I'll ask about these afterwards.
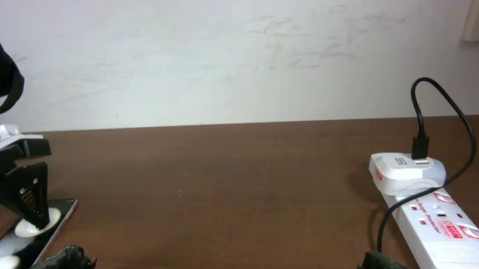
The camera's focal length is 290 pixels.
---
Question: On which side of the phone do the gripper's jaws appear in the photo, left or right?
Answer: right

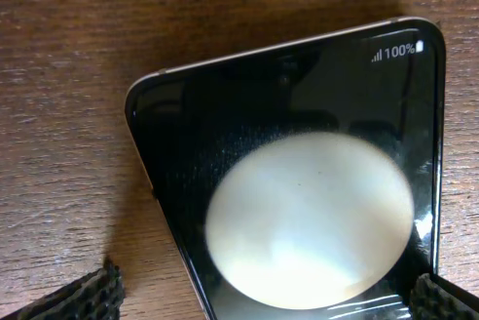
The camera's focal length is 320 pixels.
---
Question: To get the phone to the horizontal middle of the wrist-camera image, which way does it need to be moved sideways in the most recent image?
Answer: left

